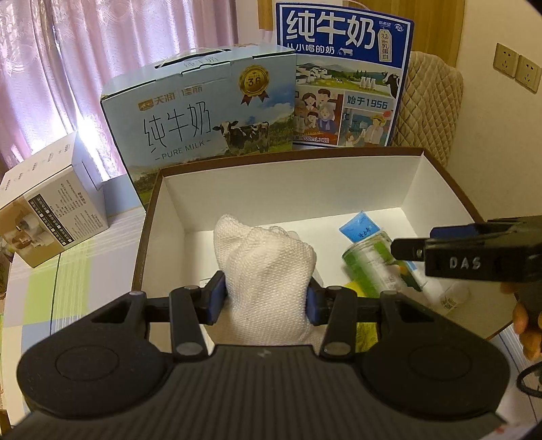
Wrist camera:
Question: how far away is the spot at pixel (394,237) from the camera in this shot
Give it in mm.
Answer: 325 mm.

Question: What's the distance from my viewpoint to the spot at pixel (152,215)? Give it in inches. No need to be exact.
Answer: The depth is 9 in.

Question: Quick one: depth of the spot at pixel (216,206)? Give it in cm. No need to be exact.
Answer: Depth: 31 cm.

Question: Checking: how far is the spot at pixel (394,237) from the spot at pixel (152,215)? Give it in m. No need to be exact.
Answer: Just about 0.31 m.

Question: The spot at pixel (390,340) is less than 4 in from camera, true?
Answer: Yes

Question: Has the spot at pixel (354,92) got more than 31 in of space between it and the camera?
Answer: No

